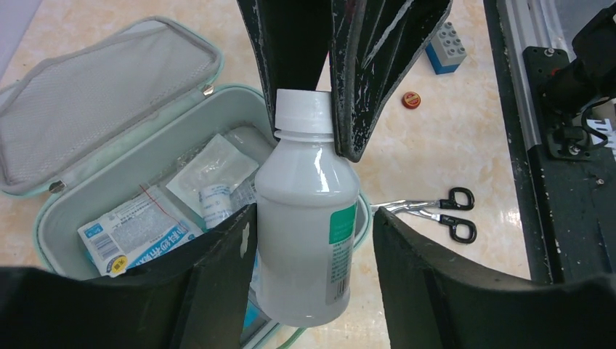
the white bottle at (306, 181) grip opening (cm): 4.0
